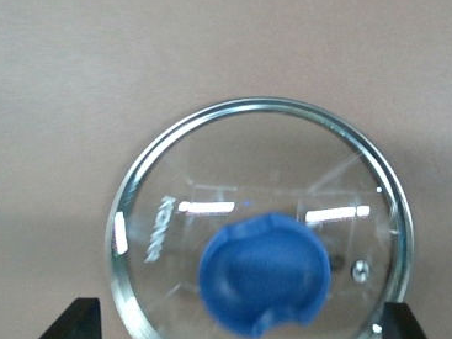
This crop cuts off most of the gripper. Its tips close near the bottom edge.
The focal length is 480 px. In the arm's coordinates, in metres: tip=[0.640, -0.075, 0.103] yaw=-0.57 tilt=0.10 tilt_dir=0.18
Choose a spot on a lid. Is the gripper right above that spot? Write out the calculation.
Lid: pixel (261, 236)
Going straight down, the gripper lands at: (241, 279)
Offset right in the picture ~ 0.010 m
Offset up in the picture ~ 0.020 m
Picture right, in the arm's axes = (cos(yaw), sin(yaw)) = (cos(-0.57), sin(-0.57)) = (0.842, -0.540)
Picture up, in the arm's axes = (-sin(yaw), cos(yaw)) = (0.540, 0.842)
Move = offset right * picture right + offset up * picture up = 0.010 * (0.842, -0.540) + 0.020 * (0.540, 0.842) = (0.019, 0.011) m
New position = tip + move = (0.640, -0.075) + (0.019, 0.011) = (0.659, -0.064) m
Length of the move = sqrt(0.019**2 + 0.011**2) = 0.022 m
Lined up (within 0.02 m)? 0.022 >= 0.02, so no
